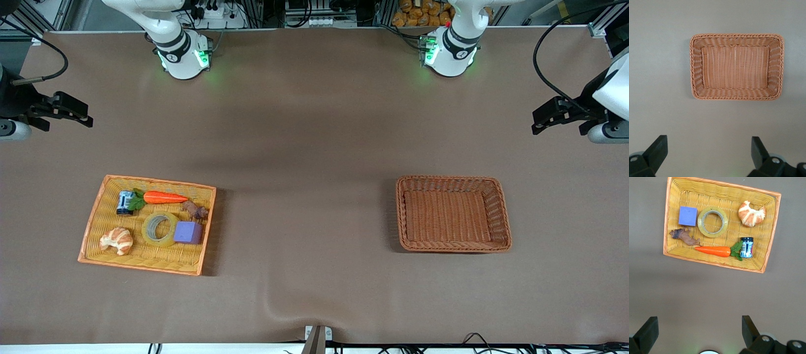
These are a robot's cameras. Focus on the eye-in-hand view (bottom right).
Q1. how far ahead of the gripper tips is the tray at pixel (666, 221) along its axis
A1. Roughly 36.6 cm

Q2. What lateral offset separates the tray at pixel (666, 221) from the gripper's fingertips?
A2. 13.9 cm to the left

